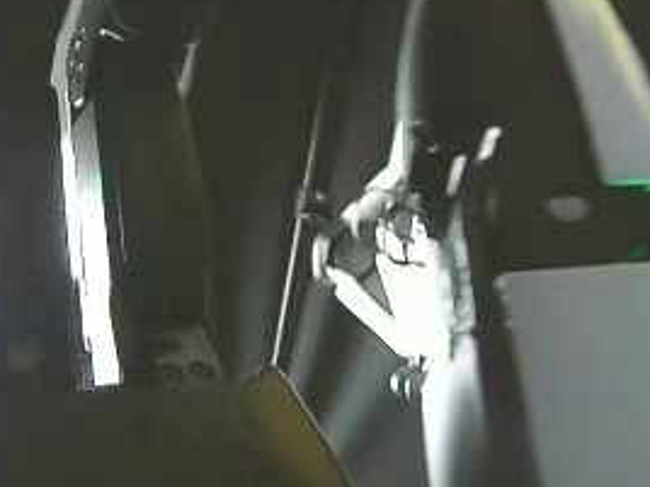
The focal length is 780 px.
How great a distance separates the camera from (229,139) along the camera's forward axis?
84.8 centimetres

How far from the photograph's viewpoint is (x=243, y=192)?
87.3 centimetres

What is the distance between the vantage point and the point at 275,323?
0.935 metres

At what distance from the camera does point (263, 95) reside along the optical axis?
0.831 metres
